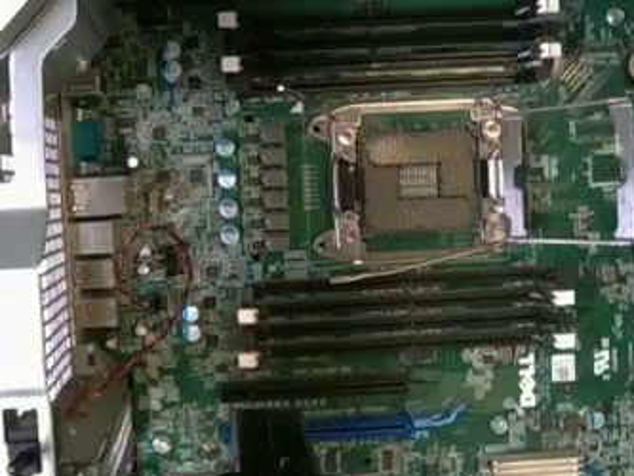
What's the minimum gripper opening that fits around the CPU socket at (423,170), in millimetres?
86 millimetres
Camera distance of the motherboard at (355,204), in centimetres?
35.8 centimetres
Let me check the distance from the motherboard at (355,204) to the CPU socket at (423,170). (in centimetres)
3.7 centimetres
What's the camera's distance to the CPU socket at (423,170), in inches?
14.1 inches
